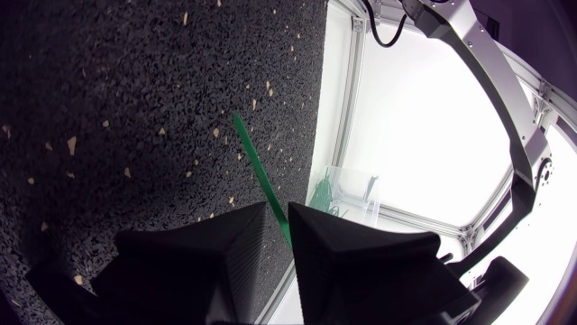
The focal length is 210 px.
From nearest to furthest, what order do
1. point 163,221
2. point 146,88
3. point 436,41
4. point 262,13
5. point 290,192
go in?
1. point 146,88
2. point 163,221
3. point 262,13
4. point 290,192
5. point 436,41

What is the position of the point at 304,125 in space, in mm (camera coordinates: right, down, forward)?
(30, -33, 253)

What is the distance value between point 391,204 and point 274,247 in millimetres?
672

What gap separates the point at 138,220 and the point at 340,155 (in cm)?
70.9

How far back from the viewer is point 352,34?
1.614ft

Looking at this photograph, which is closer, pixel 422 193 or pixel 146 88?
pixel 146 88

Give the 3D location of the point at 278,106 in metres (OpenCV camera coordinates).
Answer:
(-0.002, -0.039, 0.171)

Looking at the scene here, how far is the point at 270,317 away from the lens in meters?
0.44

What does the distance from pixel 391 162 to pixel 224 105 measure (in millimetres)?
725

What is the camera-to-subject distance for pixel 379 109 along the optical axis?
61.0cm

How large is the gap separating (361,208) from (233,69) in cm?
45.4

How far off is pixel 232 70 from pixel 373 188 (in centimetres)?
52.6

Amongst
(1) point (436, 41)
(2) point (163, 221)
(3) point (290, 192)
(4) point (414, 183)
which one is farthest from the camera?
(4) point (414, 183)

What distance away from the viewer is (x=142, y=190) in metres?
0.07

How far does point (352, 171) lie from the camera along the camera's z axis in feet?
1.95

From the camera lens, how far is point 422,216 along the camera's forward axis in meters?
0.71

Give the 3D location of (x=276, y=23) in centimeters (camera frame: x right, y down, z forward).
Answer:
(-0.3, -9.3, 12.8)

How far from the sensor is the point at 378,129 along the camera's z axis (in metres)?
0.65

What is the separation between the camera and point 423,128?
1.842 feet

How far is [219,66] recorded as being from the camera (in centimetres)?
9.5

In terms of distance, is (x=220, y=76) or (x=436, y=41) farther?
(x=436, y=41)

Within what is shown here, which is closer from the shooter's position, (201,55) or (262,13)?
(201,55)

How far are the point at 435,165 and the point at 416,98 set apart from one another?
10.37 inches
